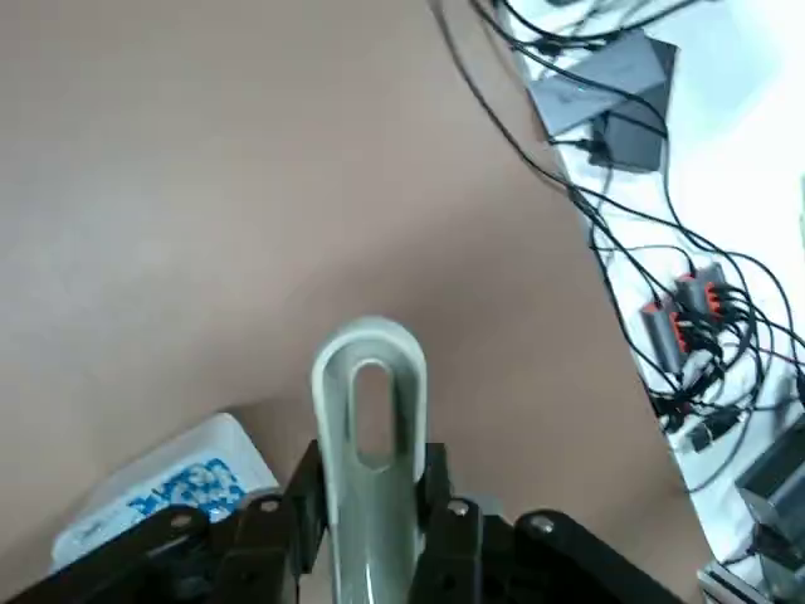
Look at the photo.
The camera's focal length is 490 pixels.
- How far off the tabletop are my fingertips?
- 37.8 cm
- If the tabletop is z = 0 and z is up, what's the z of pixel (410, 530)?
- 39.8 cm
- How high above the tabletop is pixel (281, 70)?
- 0.0 cm
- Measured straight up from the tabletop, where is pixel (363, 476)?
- 39.5 cm
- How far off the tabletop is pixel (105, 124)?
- 0.0 cm
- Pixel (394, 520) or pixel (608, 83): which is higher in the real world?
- pixel (394, 520)
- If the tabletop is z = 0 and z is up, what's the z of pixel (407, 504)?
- 39.9 cm
